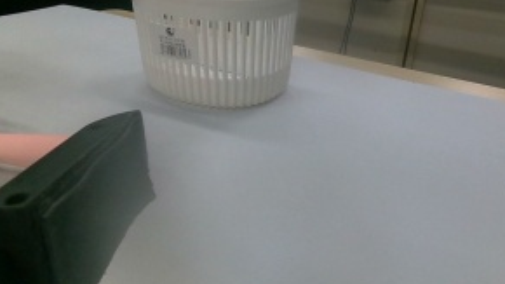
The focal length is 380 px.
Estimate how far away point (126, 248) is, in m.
0.197
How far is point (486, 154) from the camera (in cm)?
30.0
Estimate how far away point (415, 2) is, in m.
1.444
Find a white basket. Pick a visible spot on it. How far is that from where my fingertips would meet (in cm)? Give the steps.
Where the fingertips would meet: at (327, 118), depth ~ 11.2 cm
White basket: at (215, 18), depth ~ 29.9 cm
Ahead = object depth - fingertip depth = 29.9 - 11.2 = 18.7 cm
Right of the fingertips ~ -7.4 cm
Down from the fingertips ~ -6.8 cm
Distance = sqrt(ahead**2 + right**2 + down**2) = sqrt(18.7**2 + (-7.4)**2 + (-6.8)**2) = 21.2 cm
